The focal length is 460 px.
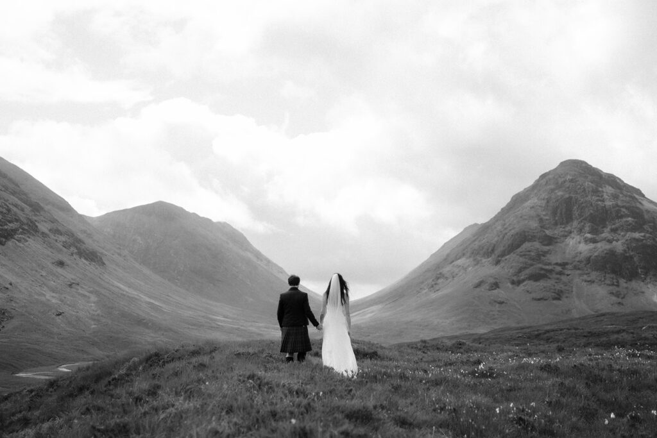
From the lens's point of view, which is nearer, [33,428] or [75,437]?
[75,437]

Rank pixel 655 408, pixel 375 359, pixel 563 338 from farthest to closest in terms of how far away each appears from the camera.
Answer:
pixel 563 338 → pixel 375 359 → pixel 655 408

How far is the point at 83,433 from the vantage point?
9.03 m

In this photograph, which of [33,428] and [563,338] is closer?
[33,428]

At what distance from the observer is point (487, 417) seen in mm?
10219

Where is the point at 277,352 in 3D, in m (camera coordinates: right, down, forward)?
(-2.18, 5.70, 19.59)

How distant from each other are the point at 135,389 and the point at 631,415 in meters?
12.9

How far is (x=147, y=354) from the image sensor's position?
68.7 feet

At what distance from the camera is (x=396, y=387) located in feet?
41.7

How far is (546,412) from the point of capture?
11.1m

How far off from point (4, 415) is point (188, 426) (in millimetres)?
17092

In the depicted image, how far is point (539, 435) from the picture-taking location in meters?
9.77

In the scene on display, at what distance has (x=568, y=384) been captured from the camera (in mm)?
13578

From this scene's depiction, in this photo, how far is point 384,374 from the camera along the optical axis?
1465cm

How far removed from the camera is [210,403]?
9164mm

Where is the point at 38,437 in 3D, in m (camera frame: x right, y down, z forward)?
(-7.37, 5.55, 11.66)

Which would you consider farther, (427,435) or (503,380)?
(503,380)

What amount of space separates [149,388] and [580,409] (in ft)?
37.0

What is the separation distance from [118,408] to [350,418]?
18.6 ft

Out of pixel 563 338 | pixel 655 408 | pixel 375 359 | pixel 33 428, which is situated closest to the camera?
pixel 655 408

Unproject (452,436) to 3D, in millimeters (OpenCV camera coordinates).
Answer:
(2413, 4250, 8961)

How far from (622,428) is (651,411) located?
1.63m

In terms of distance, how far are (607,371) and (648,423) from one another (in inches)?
177
